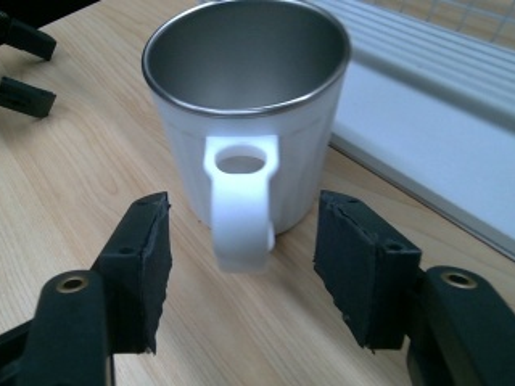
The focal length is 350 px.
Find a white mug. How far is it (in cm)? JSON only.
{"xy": [245, 60], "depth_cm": 18.6}
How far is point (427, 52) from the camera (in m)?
0.268
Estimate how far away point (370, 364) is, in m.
0.161
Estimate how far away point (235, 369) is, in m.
0.166
